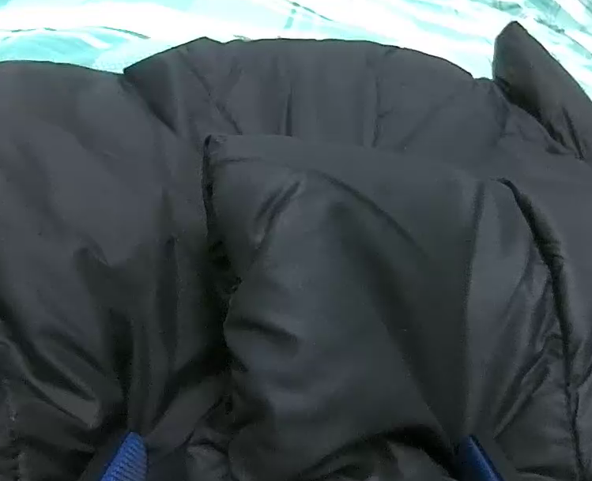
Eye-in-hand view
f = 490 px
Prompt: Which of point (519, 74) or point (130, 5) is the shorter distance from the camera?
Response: point (519, 74)

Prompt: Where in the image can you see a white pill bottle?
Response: white pill bottle not found

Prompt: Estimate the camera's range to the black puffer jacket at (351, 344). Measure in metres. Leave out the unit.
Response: 0.095

